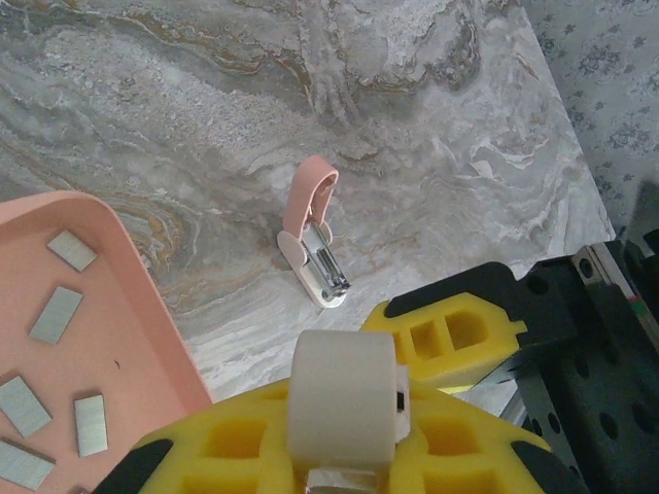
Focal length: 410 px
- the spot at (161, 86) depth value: 244 millimeters
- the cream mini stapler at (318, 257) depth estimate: 266 millimeters
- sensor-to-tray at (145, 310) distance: 206 millimeters
